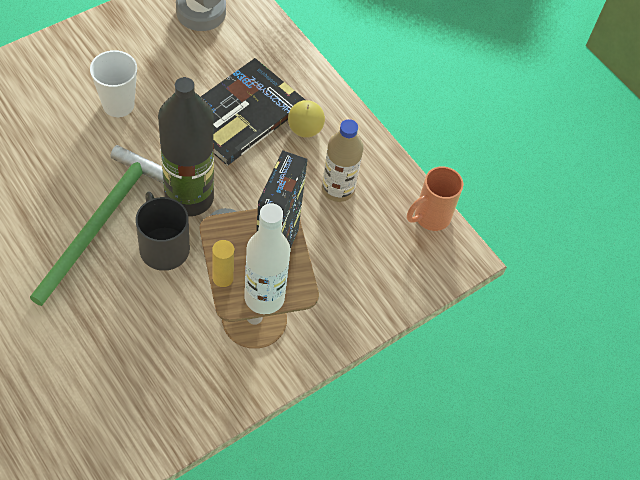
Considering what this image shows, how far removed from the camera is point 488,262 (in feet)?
6.04

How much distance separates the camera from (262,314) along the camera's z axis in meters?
1.53

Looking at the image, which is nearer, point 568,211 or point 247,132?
point 247,132

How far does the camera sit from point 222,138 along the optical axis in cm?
190.6

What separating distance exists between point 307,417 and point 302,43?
0.90 metres

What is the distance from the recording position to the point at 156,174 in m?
1.85

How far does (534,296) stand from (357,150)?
1.07 meters

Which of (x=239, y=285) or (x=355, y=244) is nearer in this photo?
(x=239, y=285)

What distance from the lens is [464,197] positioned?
2.81 m

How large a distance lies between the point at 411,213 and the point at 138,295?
48.7 cm

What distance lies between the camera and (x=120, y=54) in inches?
74.13

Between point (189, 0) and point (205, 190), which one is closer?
point (205, 190)

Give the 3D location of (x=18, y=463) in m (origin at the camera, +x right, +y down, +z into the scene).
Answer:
(-0.460, 0.341, 1.586)

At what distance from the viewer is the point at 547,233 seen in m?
2.77

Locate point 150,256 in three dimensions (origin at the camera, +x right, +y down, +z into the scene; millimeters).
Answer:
(-284, 28, 1744)

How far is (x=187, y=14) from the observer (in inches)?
79.99

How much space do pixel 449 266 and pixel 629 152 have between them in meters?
1.32

